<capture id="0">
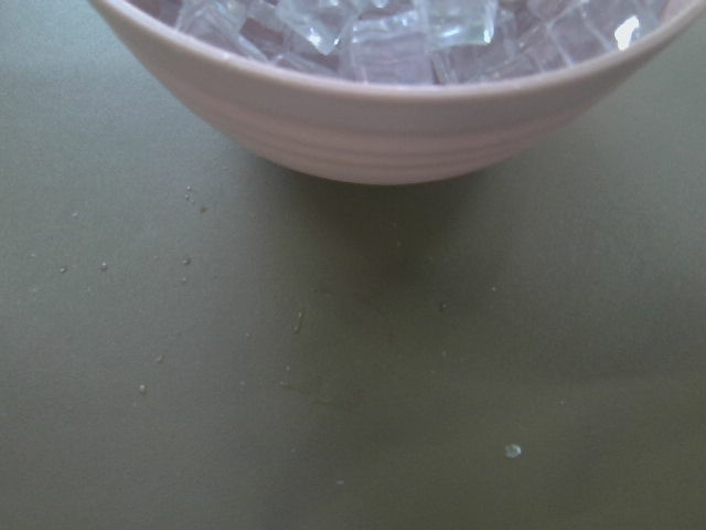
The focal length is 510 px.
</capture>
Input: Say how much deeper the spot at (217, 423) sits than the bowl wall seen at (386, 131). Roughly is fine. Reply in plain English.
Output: With the bowl wall seen at (386, 131) set to zero depth, the spot at (217, 423) sits at 54 mm.
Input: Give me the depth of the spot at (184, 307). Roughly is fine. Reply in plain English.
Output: The camera sees the spot at (184, 307) at a depth of 185 mm.
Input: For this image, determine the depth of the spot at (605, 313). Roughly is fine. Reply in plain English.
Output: The spot at (605, 313) has a depth from the camera of 189 mm.
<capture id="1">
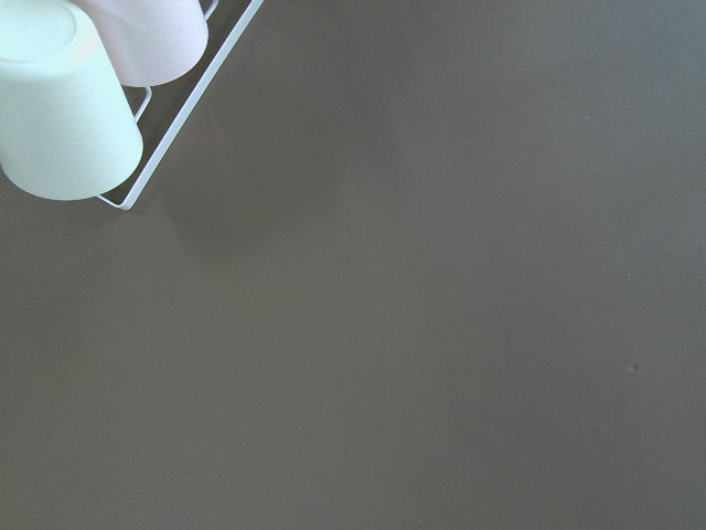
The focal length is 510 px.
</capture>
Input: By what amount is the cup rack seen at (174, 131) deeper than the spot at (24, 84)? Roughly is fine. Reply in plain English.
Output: The additional distance from the camera to the cup rack seen at (174, 131), beyond the spot at (24, 84), is 151 mm.
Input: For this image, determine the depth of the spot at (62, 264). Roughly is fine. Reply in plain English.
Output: The camera is separated from the spot at (62, 264) by 371 mm.
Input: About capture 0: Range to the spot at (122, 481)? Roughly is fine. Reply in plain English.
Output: Along the camera's viewing axis, the spot at (122, 481) is 163 mm out.
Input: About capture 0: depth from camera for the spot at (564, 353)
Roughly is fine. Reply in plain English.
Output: The spot at (564, 353) sits 183 mm from the camera.
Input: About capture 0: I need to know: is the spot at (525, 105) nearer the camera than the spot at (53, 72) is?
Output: yes
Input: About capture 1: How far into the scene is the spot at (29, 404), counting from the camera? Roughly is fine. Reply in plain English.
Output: The distance from the camera to the spot at (29, 404) is 364 mm.
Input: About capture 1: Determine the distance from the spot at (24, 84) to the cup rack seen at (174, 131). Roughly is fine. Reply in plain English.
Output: A straight line from the spot at (24, 84) to the cup rack seen at (174, 131) would be 152 mm long.
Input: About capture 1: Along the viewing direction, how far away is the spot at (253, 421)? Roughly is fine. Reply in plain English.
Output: The camera depth at the spot at (253, 421) is 371 mm.
